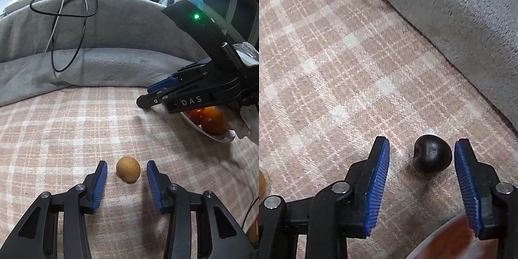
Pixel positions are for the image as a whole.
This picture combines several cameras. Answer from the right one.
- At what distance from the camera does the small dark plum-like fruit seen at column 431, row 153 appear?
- 13.0 centimeters
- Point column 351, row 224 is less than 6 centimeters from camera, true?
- no
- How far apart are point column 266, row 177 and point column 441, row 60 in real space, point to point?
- 15.8 centimeters
